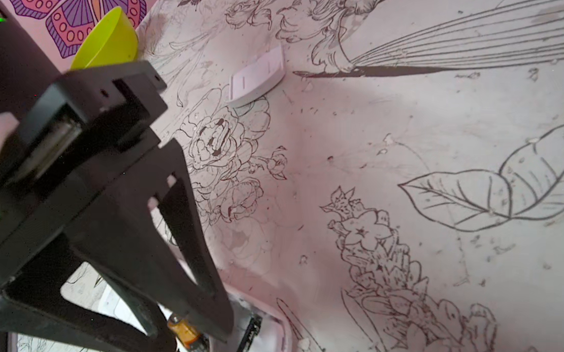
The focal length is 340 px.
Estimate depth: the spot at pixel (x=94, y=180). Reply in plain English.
About 0.090 meters.
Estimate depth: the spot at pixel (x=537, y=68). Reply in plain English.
About 0.167 meters.
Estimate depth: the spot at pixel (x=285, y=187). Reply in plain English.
About 0.204 meters.
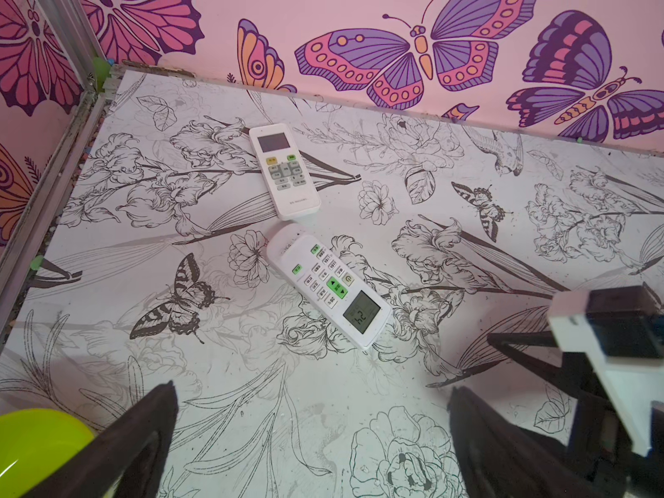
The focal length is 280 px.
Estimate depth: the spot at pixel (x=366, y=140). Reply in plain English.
About 0.421 meters.
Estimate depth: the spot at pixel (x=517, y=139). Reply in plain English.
About 0.504 meters.
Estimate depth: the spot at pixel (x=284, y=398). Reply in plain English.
About 0.260 meters.
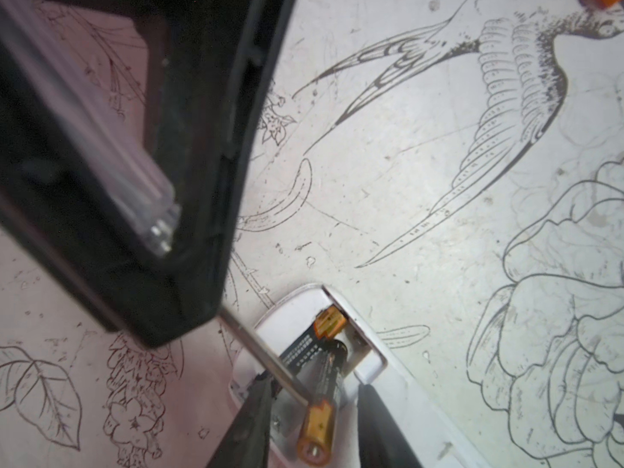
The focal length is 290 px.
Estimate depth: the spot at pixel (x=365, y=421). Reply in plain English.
About 0.080 meters.
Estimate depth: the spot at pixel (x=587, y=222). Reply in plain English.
About 0.126 meters.
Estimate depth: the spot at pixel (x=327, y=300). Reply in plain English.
About 0.113 meters.
